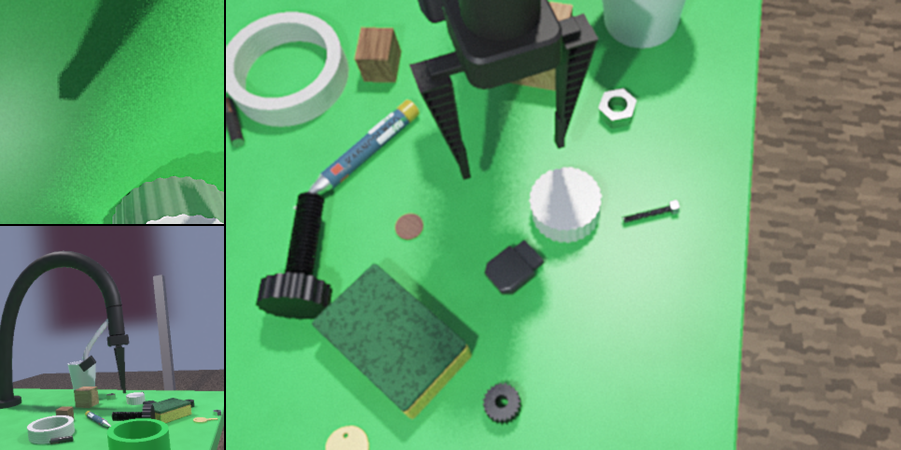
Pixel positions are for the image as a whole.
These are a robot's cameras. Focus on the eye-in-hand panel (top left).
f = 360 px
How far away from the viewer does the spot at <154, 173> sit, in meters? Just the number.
0.140
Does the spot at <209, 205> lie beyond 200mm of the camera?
No.
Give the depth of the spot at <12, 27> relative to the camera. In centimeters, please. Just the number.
11.4
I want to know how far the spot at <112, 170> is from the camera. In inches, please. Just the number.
5.5
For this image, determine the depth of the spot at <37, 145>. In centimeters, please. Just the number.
13.4
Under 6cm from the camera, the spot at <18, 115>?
No.
